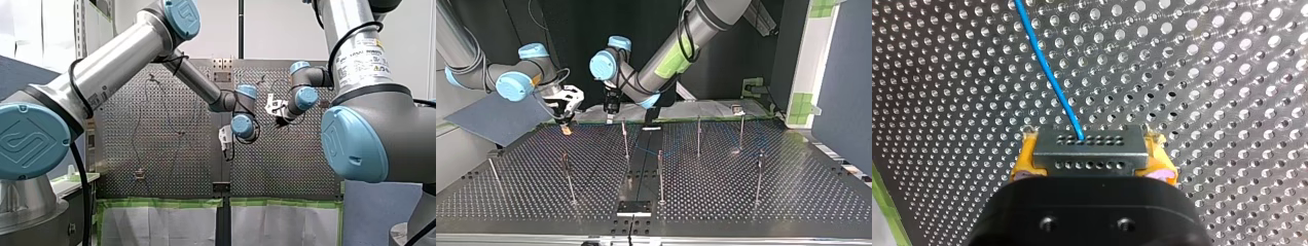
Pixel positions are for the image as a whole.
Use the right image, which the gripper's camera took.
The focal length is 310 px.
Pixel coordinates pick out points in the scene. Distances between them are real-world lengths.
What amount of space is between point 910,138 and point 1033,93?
22.1cm

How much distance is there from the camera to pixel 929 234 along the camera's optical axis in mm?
528

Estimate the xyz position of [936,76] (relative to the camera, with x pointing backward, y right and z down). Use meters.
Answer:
(-0.365, -0.182, -0.065)

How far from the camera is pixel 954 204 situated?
46.7 cm

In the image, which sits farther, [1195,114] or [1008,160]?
[1008,160]

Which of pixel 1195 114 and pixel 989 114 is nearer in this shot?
pixel 1195 114

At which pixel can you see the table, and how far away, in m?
(1222, 77), 0.262 m

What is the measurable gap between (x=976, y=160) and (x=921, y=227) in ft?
0.720

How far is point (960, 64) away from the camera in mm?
344

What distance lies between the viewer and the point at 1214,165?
0.300 metres

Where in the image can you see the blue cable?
[1047, 72]

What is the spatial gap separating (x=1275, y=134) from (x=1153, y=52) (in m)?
0.127

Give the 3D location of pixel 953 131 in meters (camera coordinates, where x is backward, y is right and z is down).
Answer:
(-0.396, -0.175, 0.000)

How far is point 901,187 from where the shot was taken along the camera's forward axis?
49.2cm

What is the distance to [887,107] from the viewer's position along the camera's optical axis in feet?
1.364

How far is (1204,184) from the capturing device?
31.3 centimetres

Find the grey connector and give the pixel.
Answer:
(1114, 154)

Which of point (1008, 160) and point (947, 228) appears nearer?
point (1008, 160)

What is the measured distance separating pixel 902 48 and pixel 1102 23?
247 millimetres

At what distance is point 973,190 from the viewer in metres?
0.437
